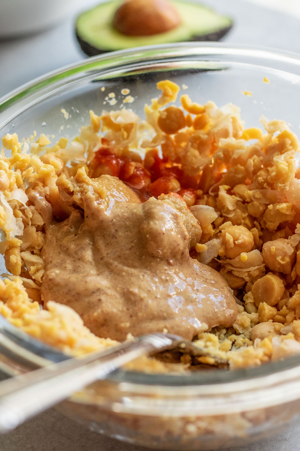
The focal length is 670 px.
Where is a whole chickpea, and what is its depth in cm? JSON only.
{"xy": [268, 290], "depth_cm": 22.5}
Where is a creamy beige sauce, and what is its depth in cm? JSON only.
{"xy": [130, 266], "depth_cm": 21.7}
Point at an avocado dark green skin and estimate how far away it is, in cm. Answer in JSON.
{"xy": [203, 37], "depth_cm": 34.8}
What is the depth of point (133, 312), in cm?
20.7
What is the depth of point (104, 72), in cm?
27.2
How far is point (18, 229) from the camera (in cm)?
22.5
